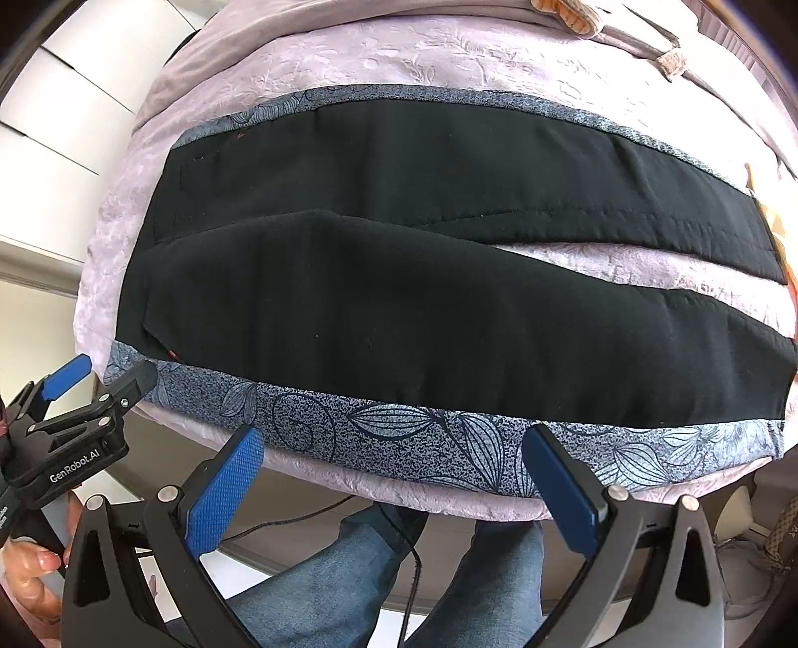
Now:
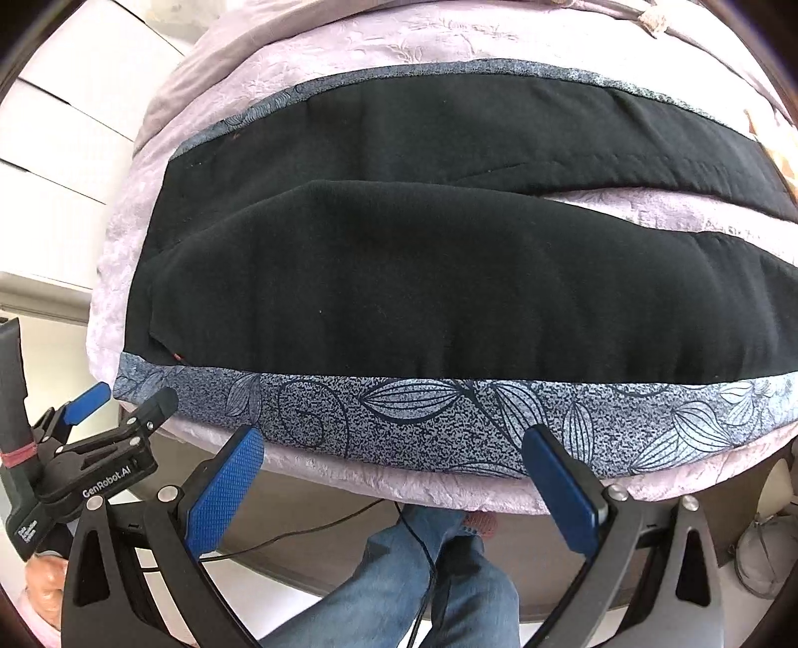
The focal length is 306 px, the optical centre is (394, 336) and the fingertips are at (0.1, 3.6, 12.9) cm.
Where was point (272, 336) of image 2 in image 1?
[268, 350]
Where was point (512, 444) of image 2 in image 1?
[472, 464]
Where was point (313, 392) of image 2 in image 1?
[306, 406]
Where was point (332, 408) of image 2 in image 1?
[322, 421]
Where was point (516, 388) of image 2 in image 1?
[480, 420]
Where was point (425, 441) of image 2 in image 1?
[400, 455]
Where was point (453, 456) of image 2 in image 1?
[423, 469]
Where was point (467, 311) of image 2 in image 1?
[444, 351]
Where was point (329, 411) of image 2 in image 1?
[320, 423]
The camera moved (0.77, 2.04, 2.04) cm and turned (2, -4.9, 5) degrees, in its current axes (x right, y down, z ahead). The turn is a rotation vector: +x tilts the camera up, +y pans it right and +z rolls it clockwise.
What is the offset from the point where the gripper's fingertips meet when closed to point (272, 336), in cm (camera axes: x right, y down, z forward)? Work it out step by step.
Same point in image 1: (268, 350)
Lens distortion: small
With the camera's turn undone = (268, 350) rotated by (-2, 4.9, -5) degrees = (299, 370)
Disparity in y = 370 − 336 = 34 px
Pixels from centre = 370 − 336 = 34 px
Depth = (focal length × move down − pixels from centre × move ahead) ÷ disparity = (306 × 2.04 − 34 × 2.04) ÷ 34 = (624.24 − 69.36) ÷ 34 = 554.88 ÷ 34 = 16.3 cm
Right of the camera ≈ -6.9 cm
Down from the camera ≈ 0.0 cm
Offset = (right, down, depth) − fingertips = (-6.9, 0.0, 16.3) − (0.1, 3.6, 12.9) = (-7.0, -3.6, 3.4) cm
Between the fingers? no
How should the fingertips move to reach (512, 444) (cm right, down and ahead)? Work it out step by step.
Same point in image 1: (472, 464)
Lens distortion: too large to triangulate
Depth ≈ 11.4 cm
Right of the camera ≈ 4.9 cm
Down from the camera ≈ 4.4 cm
Offset = (right, down, depth) − fingertips = (4.9, 4.4, 11.4) − (0.1, 3.6, 12.9) = (4.8, 0.8, -1.5) cm
Between the fingers? maybe
